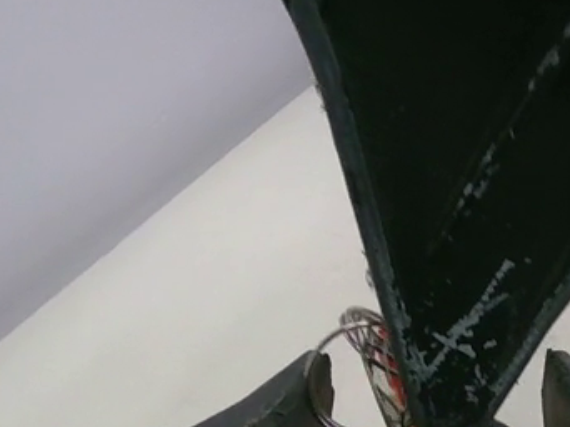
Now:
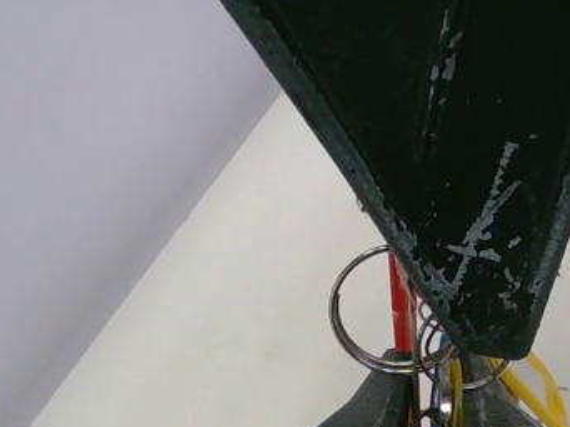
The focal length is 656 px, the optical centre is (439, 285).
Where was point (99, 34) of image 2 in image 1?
[65, 54]
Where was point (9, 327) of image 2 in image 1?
out of view
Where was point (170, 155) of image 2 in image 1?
[108, 186]
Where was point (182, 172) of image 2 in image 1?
[116, 205]
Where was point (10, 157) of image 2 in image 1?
out of view
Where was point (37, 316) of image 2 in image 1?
out of view
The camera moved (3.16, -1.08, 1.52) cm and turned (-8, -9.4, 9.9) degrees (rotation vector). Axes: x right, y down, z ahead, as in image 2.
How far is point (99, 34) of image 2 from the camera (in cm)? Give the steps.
Match in image 1: (65, 54)
Lens distortion: small
Corrected for the turn = (65, 54) rotated by (8, 9.4, -9.9) degrees = (142, 28)
Shift in x = 142 − 99 = 43 px
Pixels from centre = 142 − 439 = -297 px
Depth = (focal length × move right − pixels from centre × move ahead) ÷ shift = (656 × 3.16 − (-297) × 1.52) ÷ 43 = (2072.96 − (-451.44)) ÷ 43 = 2524.4 ÷ 43 = 58.7 cm
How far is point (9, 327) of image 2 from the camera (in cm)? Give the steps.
Match in image 1: out of view, so can't triangulate
Depth ≈ 56.4 cm
